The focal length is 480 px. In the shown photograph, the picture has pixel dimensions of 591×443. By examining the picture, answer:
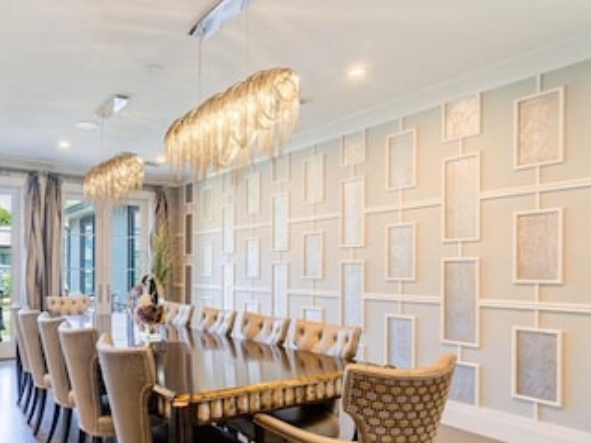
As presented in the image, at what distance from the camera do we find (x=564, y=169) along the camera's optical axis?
3.87m

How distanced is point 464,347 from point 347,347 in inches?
71.8

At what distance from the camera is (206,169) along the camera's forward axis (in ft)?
10.8

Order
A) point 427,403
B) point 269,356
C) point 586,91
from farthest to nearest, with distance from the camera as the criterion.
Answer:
point 586,91, point 269,356, point 427,403

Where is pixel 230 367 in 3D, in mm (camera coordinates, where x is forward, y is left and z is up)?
(2348, 339, -756)

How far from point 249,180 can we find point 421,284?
2.85 metres

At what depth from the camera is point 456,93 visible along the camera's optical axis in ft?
14.8

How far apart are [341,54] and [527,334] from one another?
2539 mm

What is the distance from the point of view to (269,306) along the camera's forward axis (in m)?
6.09

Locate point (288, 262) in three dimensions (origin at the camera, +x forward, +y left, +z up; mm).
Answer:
(5893, 130, -526)

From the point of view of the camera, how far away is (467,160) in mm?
4389

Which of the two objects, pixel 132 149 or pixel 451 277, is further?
pixel 132 149

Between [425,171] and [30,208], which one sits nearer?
[425,171]

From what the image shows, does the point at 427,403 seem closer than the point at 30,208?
Yes

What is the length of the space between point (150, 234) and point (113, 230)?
0.61 metres

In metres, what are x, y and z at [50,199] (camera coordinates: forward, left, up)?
(6.46, 3.55, 0.32)

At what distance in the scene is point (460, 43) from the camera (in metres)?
3.79

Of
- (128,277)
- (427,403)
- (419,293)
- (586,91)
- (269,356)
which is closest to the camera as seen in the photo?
(427,403)

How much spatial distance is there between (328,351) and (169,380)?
1.18 meters

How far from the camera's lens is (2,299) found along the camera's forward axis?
19.9ft

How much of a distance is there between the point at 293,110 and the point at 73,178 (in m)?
5.24

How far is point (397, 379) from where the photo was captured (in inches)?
62.7

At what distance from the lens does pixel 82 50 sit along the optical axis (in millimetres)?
3394
